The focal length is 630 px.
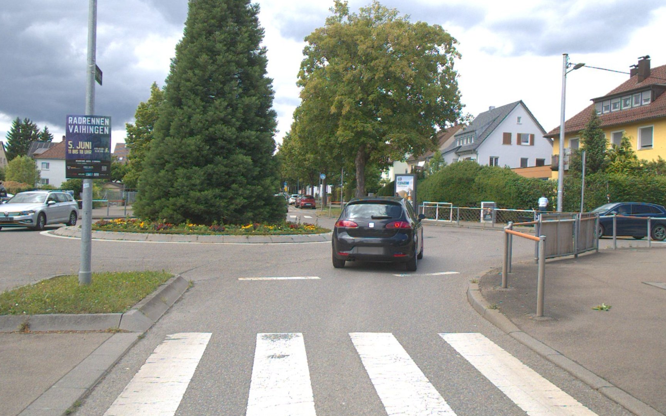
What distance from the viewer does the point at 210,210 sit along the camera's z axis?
2179 cm

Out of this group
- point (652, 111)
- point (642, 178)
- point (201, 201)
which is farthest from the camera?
point (652, 111)

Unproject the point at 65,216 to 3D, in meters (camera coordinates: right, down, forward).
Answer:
(-10.84, 0.35, 25.33)

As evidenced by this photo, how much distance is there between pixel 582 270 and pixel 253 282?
619 cm

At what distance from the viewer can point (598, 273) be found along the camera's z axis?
37.6ft

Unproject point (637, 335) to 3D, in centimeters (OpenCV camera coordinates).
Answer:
(321, 129, 662)

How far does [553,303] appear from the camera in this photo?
8.41 metres

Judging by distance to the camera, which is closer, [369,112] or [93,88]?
[93,88]

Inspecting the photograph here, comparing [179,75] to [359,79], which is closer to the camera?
[179,75]

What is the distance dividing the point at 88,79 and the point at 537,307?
21.9 ft

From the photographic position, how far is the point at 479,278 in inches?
420

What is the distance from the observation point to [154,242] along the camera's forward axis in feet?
60.6

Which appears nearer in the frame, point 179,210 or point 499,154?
point 179,210

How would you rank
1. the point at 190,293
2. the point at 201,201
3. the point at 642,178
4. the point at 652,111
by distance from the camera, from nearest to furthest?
the point at 190,293 → the point at 201,201 → the point at 642,178 → the point at 652,111

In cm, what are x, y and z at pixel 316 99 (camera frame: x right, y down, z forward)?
(-118, -732, 4410)

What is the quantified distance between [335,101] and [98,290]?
35373mm

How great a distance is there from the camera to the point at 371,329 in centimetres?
715

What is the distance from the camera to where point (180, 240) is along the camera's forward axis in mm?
18785

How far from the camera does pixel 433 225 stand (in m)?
33.0

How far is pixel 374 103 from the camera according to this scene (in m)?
42.6

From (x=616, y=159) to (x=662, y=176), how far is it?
426 cm

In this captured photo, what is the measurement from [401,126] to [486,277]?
33994mm

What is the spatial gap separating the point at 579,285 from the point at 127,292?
6801 millimetres
